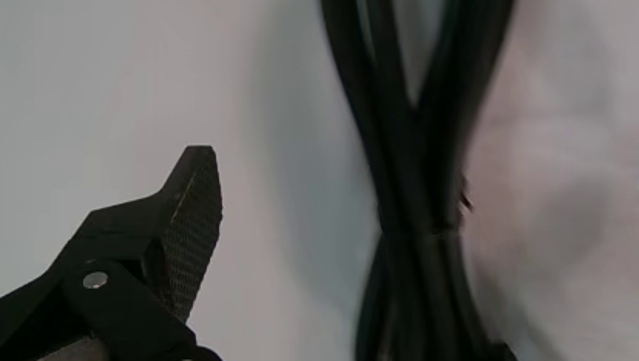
Between the point at 420,253 and the point at 264,65, the greater distance from the camera belongs to the point at 264,65.
The direct distance between the point at 451,306 and the point at 615,219 works out to 5 cm.
The actual distance between the point at 158,11 and the point at 420,253 is close to 11 cm.
Of the point at 615,219 and the point at 158,11, the one in front from the camera's view is the point at 615,219.
